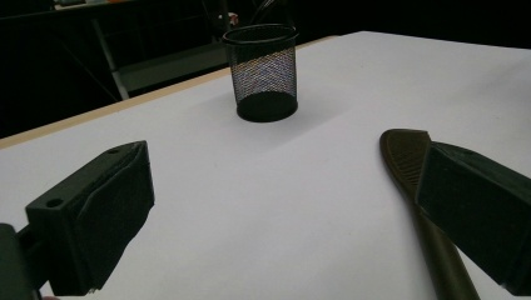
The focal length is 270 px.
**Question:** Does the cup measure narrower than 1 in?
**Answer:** no

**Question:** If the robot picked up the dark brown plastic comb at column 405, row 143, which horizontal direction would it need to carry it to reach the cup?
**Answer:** left

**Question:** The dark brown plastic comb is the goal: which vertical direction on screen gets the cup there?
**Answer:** down

